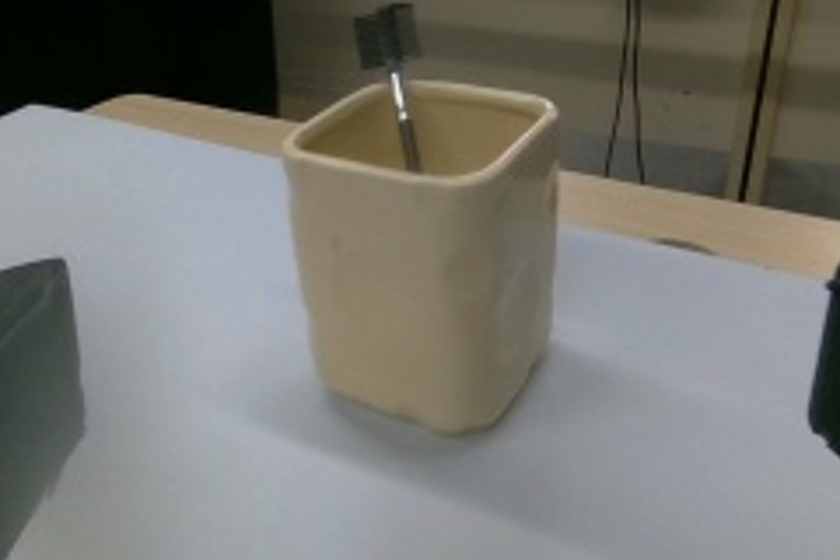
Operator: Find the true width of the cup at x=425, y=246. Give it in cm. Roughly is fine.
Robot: Approximately 10 centimeters.
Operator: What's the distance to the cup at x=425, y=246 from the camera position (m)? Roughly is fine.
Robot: About 0.24 meters.
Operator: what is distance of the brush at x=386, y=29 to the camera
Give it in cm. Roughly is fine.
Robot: Maybe 30 centimeters.
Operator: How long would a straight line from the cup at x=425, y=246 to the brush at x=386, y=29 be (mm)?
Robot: Around 105 millimeters.
